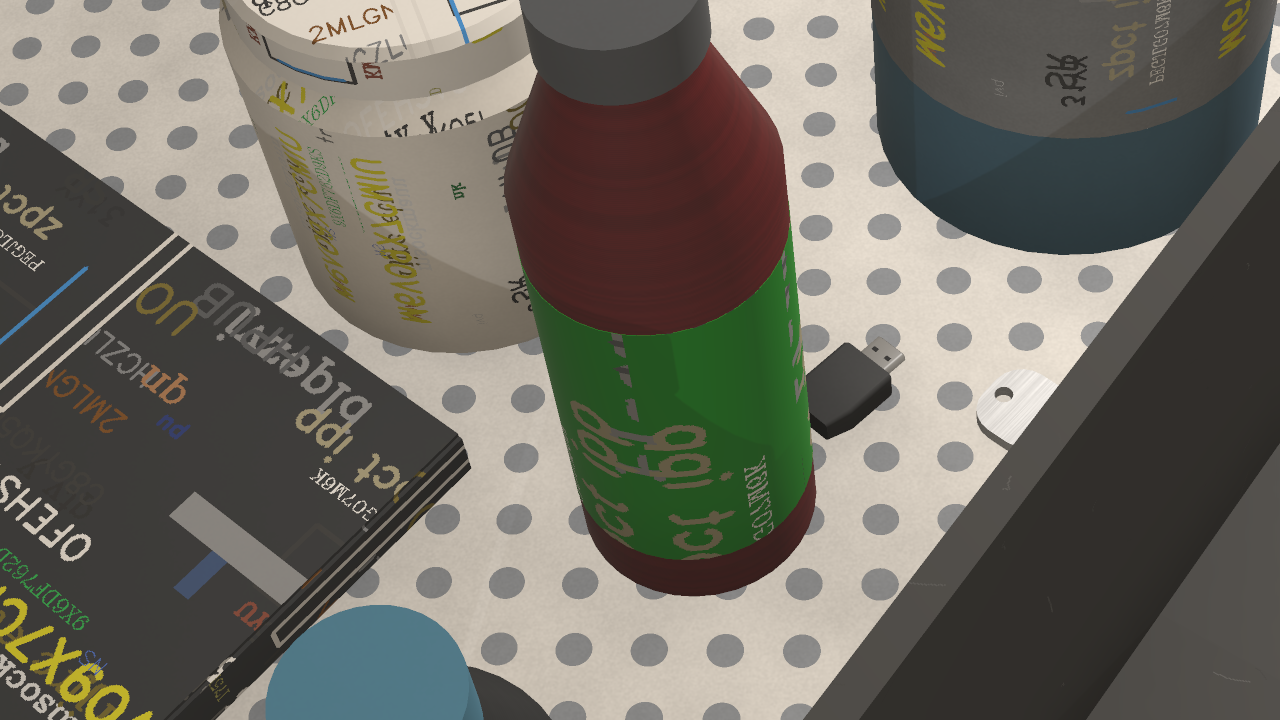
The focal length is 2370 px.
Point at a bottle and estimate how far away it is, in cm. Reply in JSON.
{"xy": [663, 292], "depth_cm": 40.5}
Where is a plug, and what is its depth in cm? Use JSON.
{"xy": [850, 386], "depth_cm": 50.6}
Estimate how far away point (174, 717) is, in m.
0.473
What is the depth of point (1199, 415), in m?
0.422
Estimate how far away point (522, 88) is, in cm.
46.7
